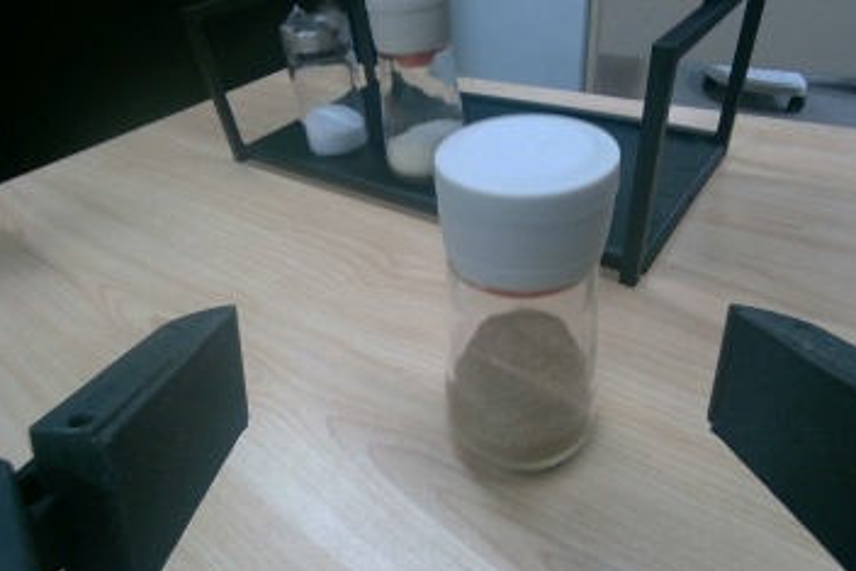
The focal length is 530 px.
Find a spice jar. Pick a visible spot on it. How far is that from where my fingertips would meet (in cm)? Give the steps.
Where the fingertips would meet: at (474, 322), depth ≈ 11.2 cm
Spice jar: at (528, 166), depth ≈ 15.7 cm
Ahead = object depth - fingertip depth = 15.7 - 11.2 = 4.5 cm
Right of the fingertips ≈ 2.0 cm
Down from the fingertips ≈ -4.4 cm
Distance = sqrt(ahead^2 + right^2 + down^2) = sqrt(4.5^2 + 2.0^2 + (-4.4)^2) = 6.6 cm
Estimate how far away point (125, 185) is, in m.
0.510
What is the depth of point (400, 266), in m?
0.365
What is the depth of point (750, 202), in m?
0.385
